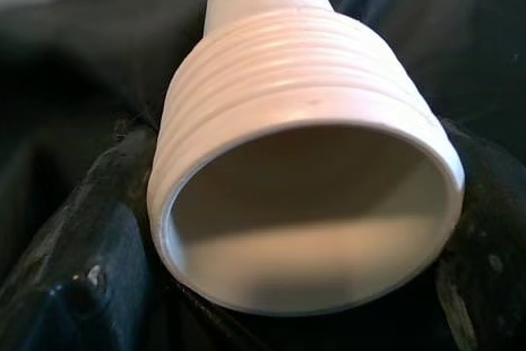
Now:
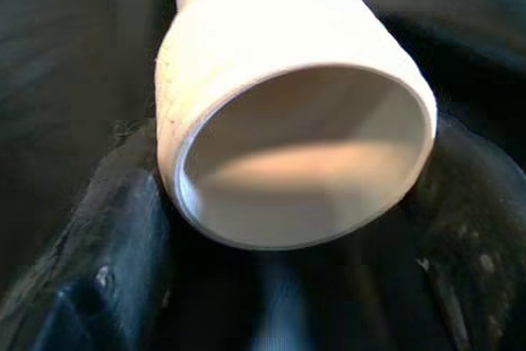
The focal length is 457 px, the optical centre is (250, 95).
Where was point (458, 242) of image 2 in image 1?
on the gripper
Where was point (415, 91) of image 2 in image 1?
moved
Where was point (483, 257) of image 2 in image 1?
on the gripper
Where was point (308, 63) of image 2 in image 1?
moved
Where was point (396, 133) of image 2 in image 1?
moved
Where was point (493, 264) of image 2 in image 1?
on the gripper
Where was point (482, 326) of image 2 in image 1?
on the gripper
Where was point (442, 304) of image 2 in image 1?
on the gripper
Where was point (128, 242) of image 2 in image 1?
on the gripper
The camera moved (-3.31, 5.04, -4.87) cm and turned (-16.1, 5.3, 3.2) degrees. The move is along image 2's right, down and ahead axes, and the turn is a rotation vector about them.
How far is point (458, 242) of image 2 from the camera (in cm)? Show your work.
Same point in image 1: it moves with the camera, so can't triangulate
Depth by eye: about 6.7 cm
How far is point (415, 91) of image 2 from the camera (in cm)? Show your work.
Same point in image 1: it moved, so can't triangulate
Depth by eye: about 6.7 cm
